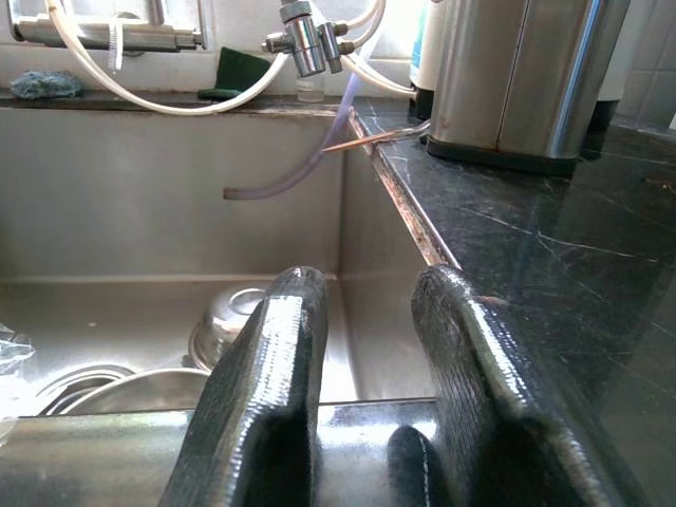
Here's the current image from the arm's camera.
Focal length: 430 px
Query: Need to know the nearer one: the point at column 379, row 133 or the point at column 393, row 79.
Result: The point at column 379, row 133
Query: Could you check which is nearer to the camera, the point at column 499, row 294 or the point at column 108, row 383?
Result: The point at column 499, row 294
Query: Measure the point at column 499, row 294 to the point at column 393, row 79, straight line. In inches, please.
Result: Roughly 16.3 in
